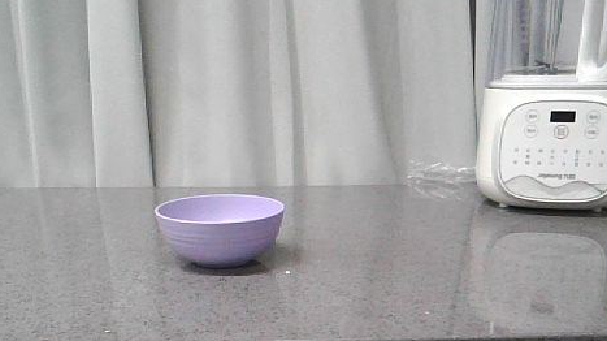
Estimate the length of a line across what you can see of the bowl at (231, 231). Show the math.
True size ≈ 11.7 cm
Edges: (160, 231), (278, 231)
Size in the image = 278 - 160 = 118 px
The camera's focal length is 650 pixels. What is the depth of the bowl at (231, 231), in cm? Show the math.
Distance from the camera = focal length * true size / size in the image = 650 * 11.7 / 118 = 64.4 cm
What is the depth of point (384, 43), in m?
1.07
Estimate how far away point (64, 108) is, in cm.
105.3
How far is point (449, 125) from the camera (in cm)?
111.2
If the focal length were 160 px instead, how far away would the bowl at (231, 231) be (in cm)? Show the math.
Distance from the camera = focal length * true size / size in the image = 160 * 11.7 / 118 = 15.9 cm
